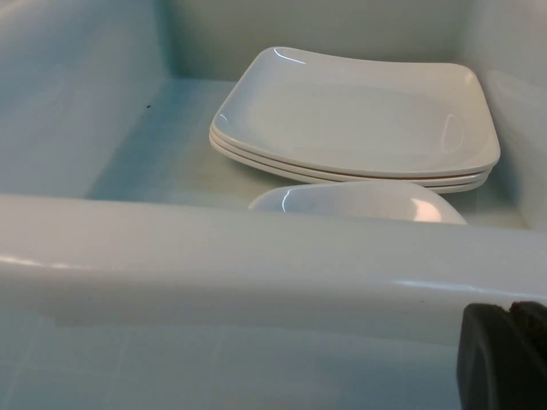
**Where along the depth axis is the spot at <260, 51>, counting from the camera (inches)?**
approx. 22.9 inches

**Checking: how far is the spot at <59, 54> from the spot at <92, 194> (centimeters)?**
approx. 10.3 centimeters

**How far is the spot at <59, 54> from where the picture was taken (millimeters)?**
approx. 369 millimeters

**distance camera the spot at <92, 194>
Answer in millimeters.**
approx. 405 millimeters

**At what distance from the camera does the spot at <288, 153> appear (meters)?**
approx. 0.406 meters

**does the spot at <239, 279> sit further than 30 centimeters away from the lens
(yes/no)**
no

